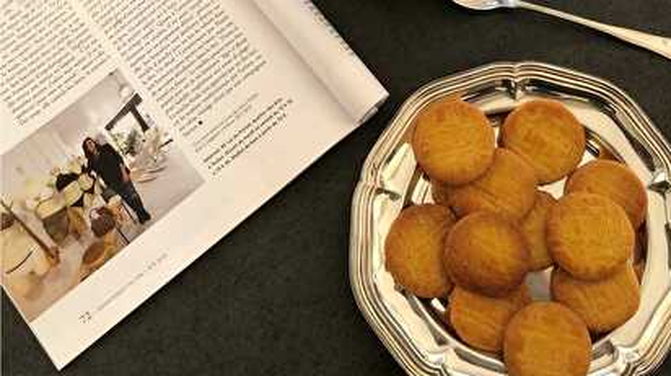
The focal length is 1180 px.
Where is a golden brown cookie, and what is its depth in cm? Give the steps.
Position in the image: (419, 249)
Edge pixels: (419, 295), (421, 205)
Span in the image = sqrt((421 - 419)^2 + (295 - 205)^2) = 90 px
Real span: about 4.5 cm
Distance = focal length * real span / span in the image = 1180 * 4.5 / 90 = 59.0 cm
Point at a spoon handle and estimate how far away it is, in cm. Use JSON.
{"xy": [621, 33], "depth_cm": 63.1}
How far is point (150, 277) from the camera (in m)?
0.612
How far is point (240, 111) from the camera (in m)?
0.625
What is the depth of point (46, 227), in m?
0.620
